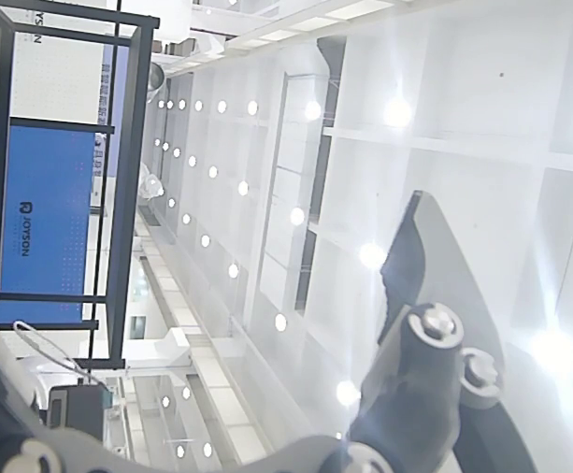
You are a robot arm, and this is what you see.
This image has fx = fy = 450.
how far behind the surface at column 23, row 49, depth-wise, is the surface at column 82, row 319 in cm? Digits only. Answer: 64
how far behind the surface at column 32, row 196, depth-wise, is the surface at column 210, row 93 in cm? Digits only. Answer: 386
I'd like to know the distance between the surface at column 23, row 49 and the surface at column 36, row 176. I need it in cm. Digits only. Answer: 83
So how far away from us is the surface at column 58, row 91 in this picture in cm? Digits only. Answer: 262
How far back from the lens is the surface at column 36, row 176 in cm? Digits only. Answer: 272
